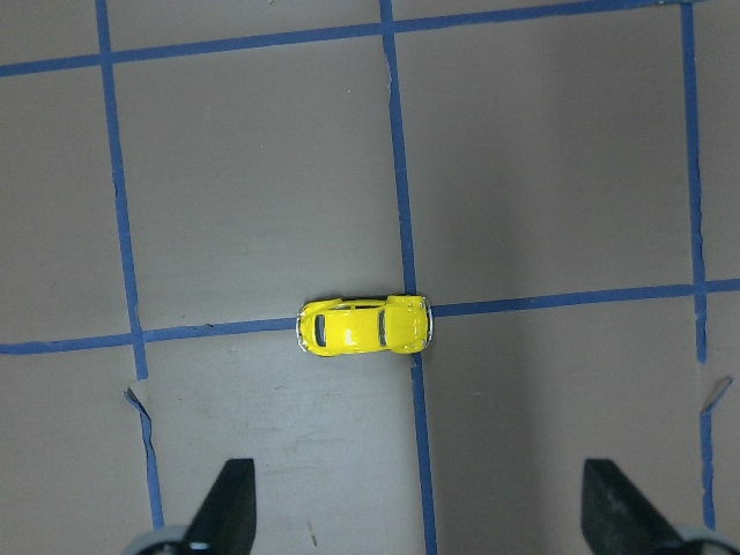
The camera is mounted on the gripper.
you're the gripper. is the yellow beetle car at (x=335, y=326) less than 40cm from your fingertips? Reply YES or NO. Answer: YES
